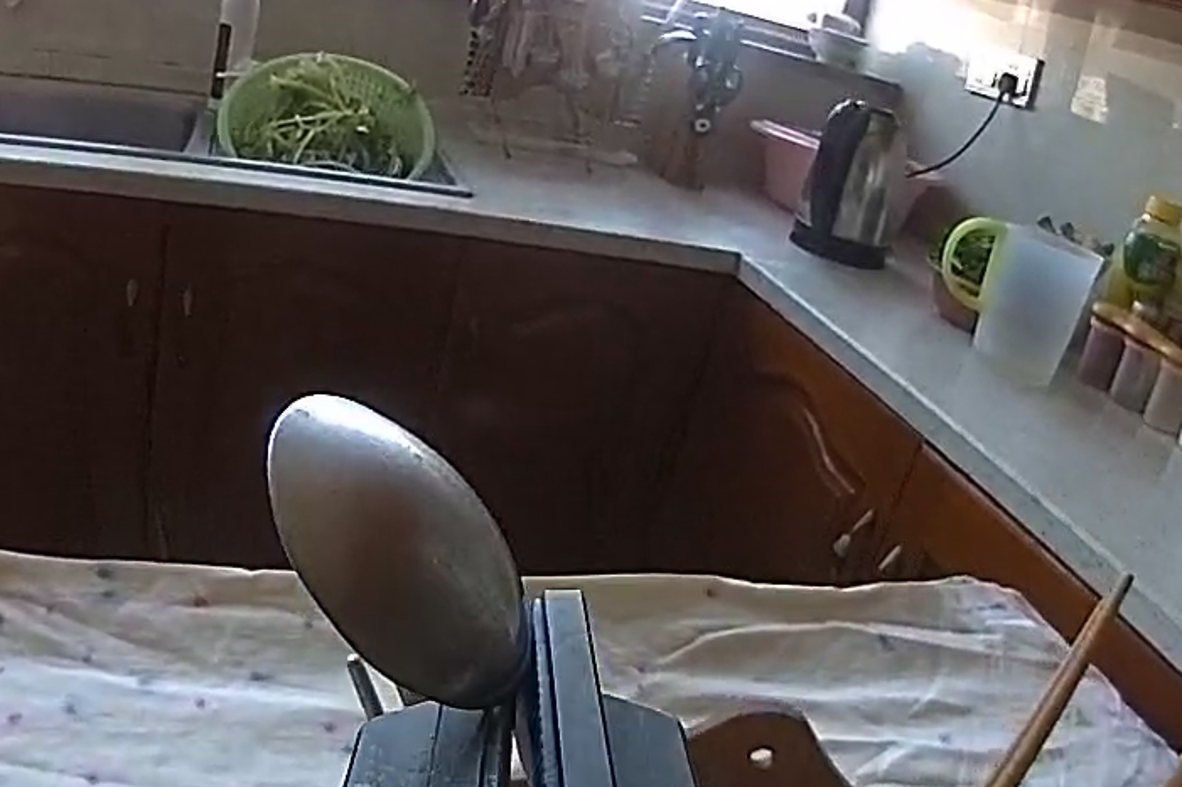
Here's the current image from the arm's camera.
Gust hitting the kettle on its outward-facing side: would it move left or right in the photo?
Left.
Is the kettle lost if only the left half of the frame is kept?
Yes.
